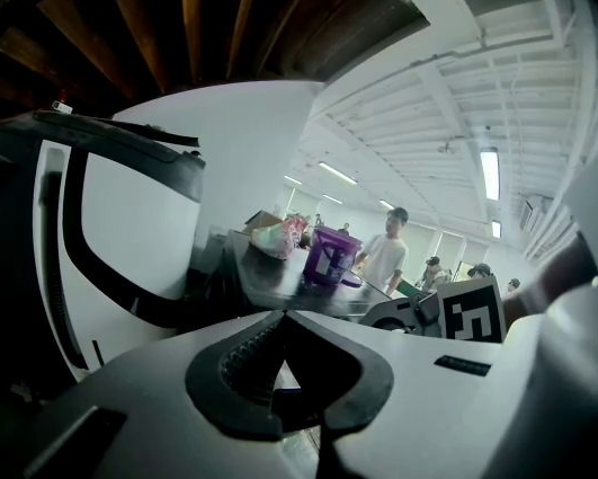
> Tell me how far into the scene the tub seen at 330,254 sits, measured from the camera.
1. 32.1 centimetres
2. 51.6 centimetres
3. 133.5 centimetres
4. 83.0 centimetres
2. 51.6 centimetres
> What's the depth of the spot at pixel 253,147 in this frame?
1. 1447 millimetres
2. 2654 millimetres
1. 1447 millimetres
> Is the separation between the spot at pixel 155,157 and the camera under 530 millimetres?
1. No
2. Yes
2. Yes
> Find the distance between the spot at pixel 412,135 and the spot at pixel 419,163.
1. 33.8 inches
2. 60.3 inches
1. 33.8 inches
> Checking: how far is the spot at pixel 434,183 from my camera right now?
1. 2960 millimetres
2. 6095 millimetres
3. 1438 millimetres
1. 2960 millimetres
